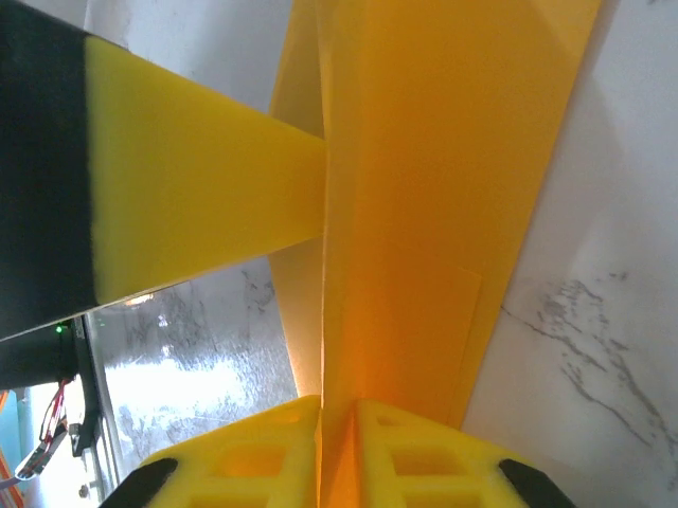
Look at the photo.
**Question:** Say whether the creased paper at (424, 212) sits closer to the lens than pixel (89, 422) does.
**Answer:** Yes.

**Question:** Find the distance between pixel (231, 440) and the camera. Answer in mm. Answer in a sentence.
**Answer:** Measured from the camera, pixel (231, 440) is 70 mm away.

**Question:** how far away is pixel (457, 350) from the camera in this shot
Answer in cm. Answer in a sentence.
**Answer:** The estimated depth of pixel (457, 350) from the camera is 8.4 cm.

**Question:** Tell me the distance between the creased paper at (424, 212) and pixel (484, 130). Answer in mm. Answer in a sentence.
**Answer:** Between the creased paper at (424, 212) and pixel (484, 130), the distance is 20 mm.

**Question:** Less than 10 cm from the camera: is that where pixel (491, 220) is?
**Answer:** Yes.

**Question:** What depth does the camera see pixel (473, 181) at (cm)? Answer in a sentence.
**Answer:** From where the picture was taken, pixel (473, 181) is about 8.2 cm away.

